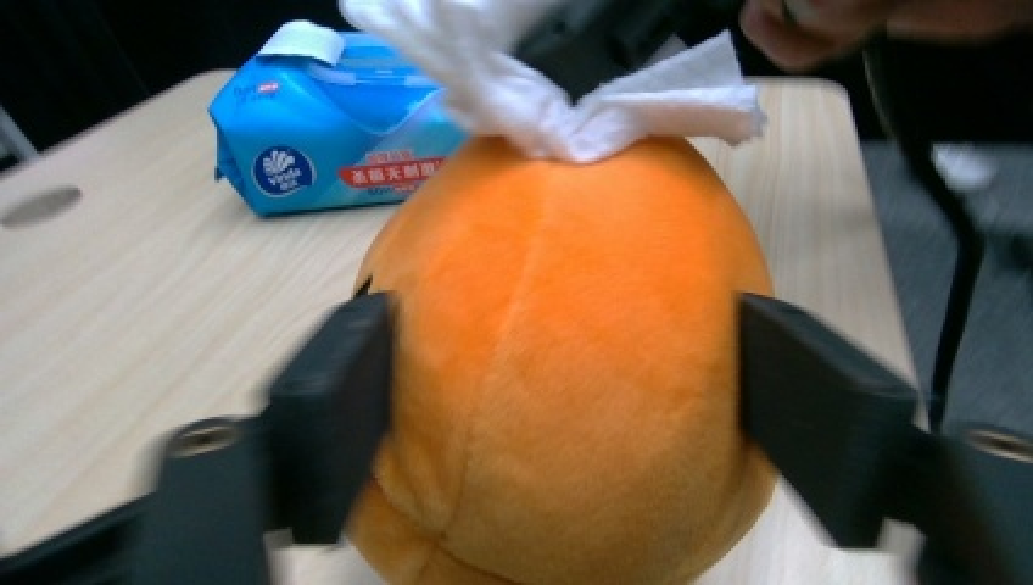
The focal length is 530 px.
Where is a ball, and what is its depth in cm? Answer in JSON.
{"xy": [573, 303], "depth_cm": 8.0}
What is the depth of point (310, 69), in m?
0.294
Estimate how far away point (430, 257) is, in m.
0.089
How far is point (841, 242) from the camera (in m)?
0.250
